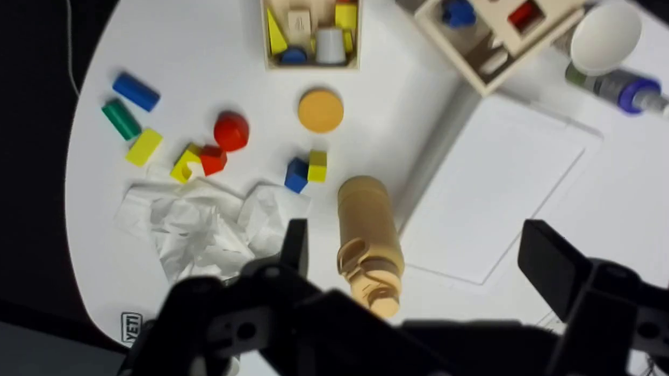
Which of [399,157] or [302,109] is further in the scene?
[399,157]

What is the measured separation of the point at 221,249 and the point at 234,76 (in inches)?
12.28

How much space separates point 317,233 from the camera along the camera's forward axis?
783mm

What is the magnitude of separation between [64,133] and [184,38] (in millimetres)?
1146

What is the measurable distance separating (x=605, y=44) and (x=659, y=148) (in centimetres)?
30.4

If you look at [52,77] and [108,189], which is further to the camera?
[52,77]

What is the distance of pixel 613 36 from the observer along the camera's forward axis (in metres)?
0.515

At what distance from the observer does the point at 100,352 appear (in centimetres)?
191.5

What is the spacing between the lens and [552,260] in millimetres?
134

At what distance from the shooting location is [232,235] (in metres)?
0.707

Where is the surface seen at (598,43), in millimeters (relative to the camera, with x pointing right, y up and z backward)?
(355, 194, -526)

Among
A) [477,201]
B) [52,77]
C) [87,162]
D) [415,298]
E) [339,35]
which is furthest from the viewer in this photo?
[52,77]

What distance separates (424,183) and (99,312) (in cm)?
74.2

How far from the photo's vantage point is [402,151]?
692mm

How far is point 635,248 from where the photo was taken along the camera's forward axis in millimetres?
820

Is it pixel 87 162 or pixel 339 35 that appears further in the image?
pixel 87 162

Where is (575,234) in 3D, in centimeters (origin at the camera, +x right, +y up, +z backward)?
(48.8, -9.4, -79.4)

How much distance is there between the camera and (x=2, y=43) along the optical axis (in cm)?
128.3

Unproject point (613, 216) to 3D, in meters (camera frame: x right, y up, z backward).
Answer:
(0.552, -0.056, -0.774)

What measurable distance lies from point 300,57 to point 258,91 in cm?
10.0

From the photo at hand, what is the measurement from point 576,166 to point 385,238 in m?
0.305

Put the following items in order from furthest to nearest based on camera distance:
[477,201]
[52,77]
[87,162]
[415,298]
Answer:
1. [52,77]
2. [415,298]
3. [87,162]
4. [477,201]

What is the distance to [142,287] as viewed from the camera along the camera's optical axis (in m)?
0.831
